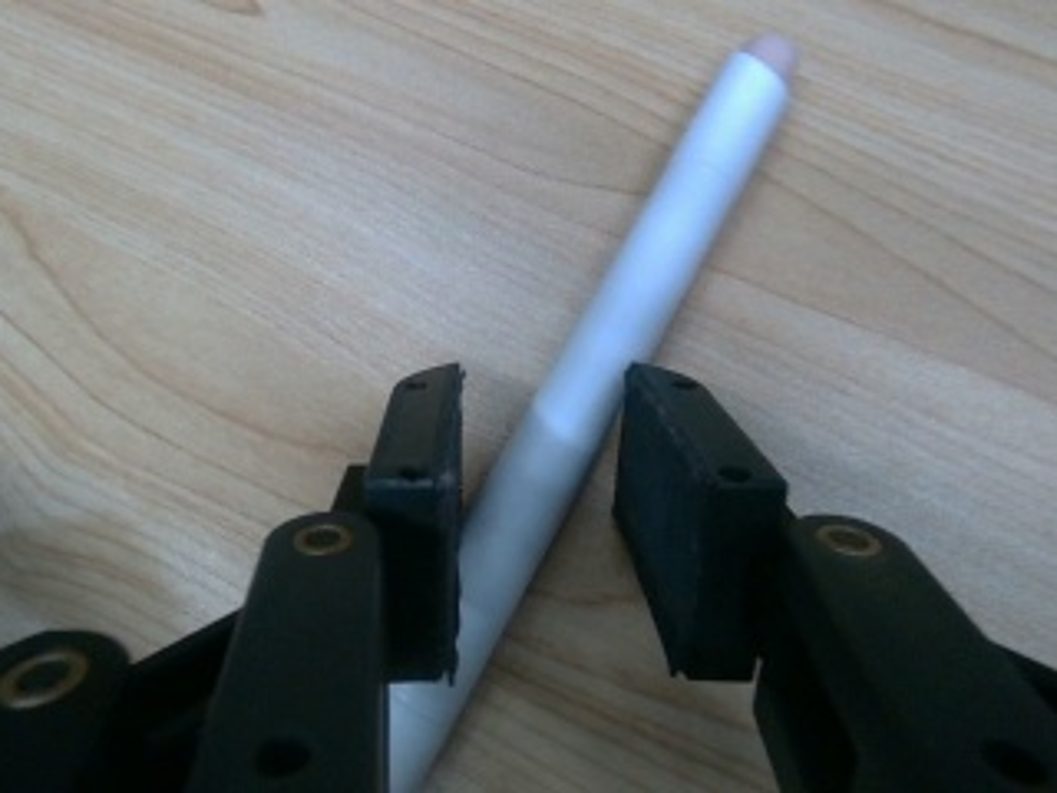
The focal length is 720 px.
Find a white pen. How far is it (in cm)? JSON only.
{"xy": [536, 474], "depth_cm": 10.4}
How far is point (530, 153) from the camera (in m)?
0.129
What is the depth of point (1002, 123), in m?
0.122
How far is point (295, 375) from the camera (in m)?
0.121
